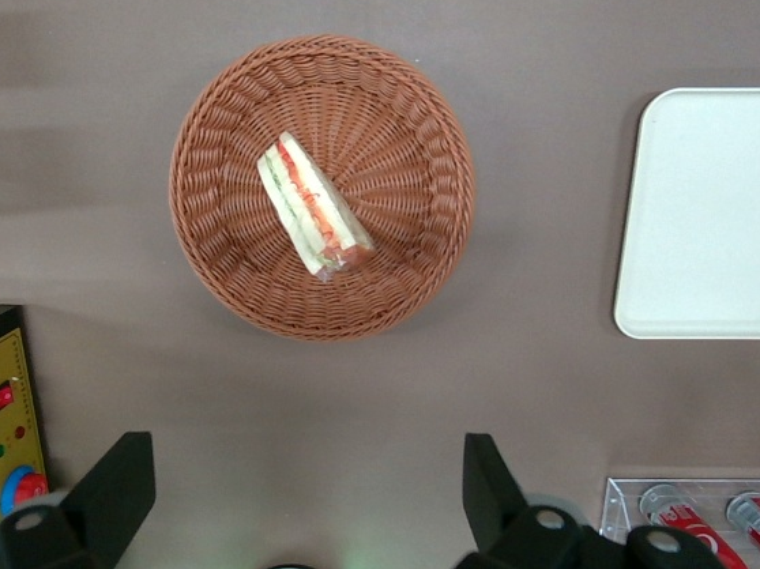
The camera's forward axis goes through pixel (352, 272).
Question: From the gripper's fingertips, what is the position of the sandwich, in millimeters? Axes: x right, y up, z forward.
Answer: (-25, 111, 304)

